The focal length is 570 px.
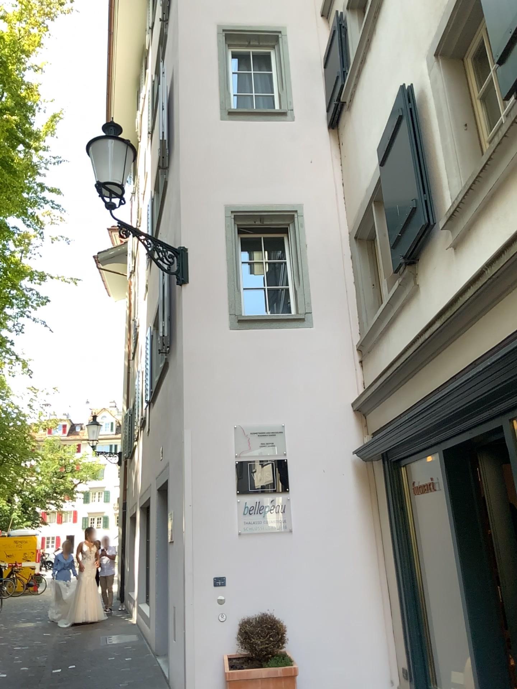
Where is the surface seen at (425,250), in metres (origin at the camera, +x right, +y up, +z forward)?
(1.16, 0.65, 4.02)

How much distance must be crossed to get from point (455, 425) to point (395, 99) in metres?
2.38

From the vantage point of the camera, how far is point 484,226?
305 centimetres

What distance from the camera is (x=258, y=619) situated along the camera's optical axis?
4609 mm

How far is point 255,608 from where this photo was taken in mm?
4926

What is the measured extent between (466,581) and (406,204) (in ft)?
8.67

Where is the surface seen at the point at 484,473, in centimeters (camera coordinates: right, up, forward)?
(155, -90, 395)

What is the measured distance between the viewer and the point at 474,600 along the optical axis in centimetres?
378

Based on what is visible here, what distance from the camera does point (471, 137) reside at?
3506 millimetres

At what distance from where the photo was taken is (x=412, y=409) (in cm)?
381

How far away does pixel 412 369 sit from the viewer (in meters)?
4.18

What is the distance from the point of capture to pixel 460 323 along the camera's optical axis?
3.44 m

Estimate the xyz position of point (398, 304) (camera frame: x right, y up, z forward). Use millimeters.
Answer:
(1101, 305, 4555)

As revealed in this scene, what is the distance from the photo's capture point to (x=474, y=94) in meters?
3.48
